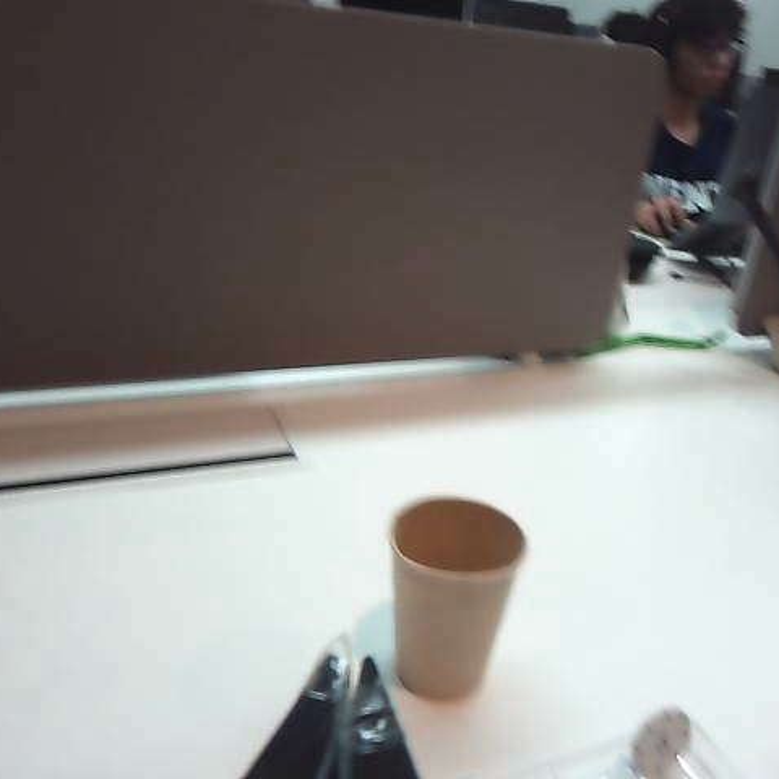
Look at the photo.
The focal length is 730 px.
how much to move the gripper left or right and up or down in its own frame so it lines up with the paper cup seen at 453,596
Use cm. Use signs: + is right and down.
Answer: [+2.5, +18.2]
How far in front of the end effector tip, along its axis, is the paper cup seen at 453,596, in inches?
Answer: 7.9
